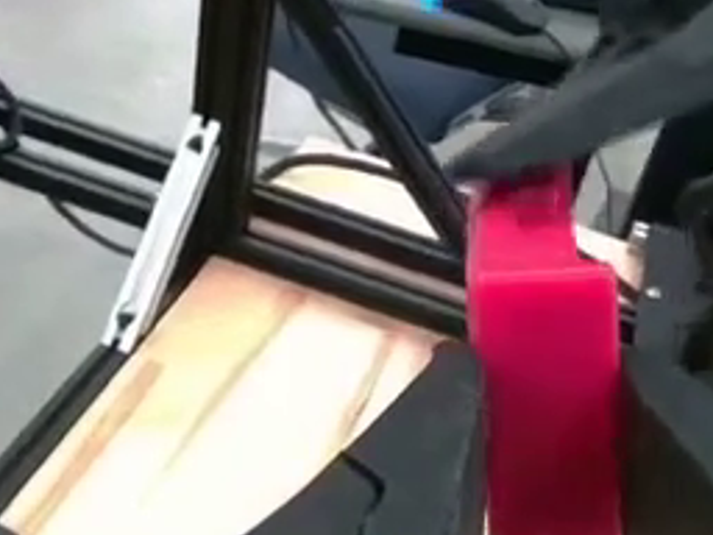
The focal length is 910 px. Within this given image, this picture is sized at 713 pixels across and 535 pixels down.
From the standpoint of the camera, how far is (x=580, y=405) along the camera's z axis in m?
0.099

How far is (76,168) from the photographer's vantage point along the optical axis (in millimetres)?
676

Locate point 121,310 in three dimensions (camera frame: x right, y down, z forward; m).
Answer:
(-0.142, 0.026, 0.578)

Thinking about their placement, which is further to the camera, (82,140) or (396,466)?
(82,140)

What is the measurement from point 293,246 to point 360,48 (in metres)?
0.170

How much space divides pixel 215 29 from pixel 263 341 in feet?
0.647

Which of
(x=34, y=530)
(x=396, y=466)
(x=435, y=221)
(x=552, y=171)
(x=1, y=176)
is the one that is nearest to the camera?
(x=396, y=466)

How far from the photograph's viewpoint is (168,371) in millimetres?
566

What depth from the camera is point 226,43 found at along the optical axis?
21.72 inches

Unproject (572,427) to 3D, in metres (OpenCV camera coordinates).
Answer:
(0.024, 0.018, 0.099)

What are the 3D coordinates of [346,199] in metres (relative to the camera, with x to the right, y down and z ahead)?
(-0.005, -0.054, 0.715)

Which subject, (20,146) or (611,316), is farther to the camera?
(20,146)

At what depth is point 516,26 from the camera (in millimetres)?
882

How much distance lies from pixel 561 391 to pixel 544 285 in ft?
0.039

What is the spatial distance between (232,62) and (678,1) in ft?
1.406

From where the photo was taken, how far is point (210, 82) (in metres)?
0.573

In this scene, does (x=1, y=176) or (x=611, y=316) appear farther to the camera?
(x=1, y=176)

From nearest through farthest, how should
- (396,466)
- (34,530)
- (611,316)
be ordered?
(396,466) < (611,316) < (34,530)

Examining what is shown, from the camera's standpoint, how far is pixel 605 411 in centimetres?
9.9

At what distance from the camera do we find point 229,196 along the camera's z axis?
24.62 inches

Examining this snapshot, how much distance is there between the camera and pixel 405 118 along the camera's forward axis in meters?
0.553

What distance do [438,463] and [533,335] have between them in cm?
2.8
